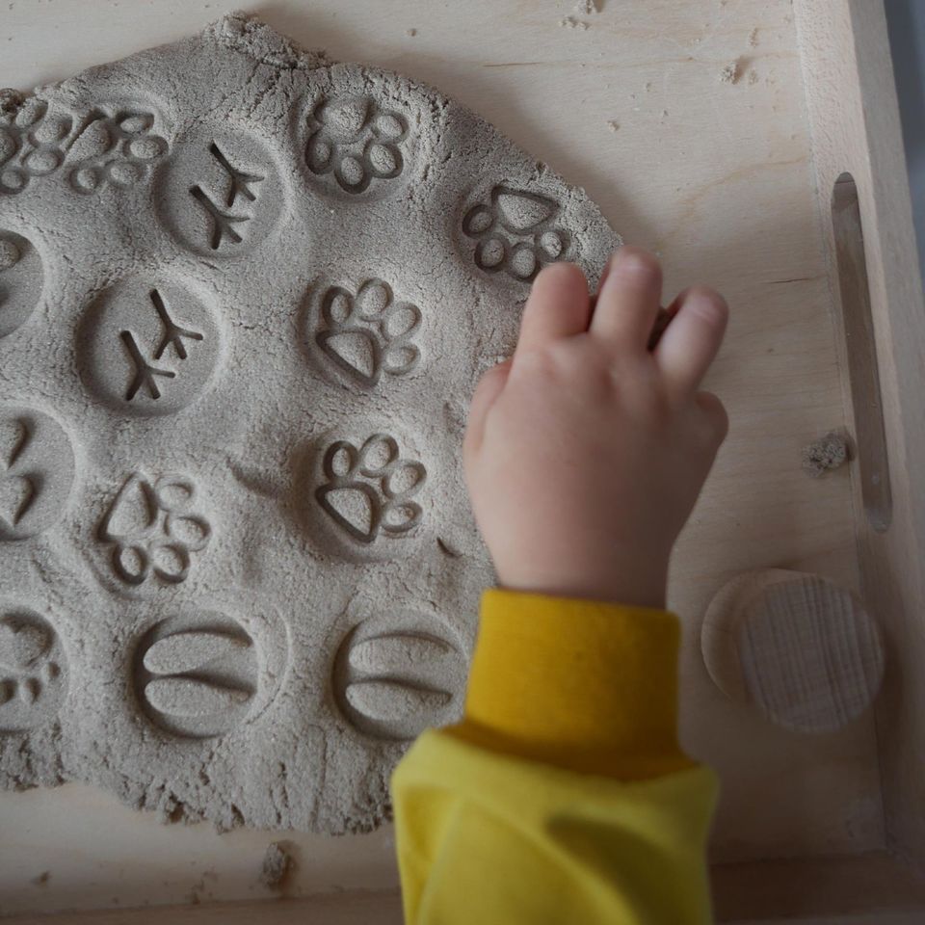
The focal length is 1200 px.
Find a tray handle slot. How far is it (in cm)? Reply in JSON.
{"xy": [860, 353], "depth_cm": 33.0}
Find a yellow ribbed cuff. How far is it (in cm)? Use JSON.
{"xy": [576, 684], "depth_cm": 26.6}
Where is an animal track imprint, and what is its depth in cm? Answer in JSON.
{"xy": [148, 346], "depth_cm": 33.4}
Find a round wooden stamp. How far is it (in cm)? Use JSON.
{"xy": [793, 649], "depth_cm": 30.3}
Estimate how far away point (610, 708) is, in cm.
26.6
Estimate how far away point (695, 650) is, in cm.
32.5
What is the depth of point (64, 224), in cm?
33.5
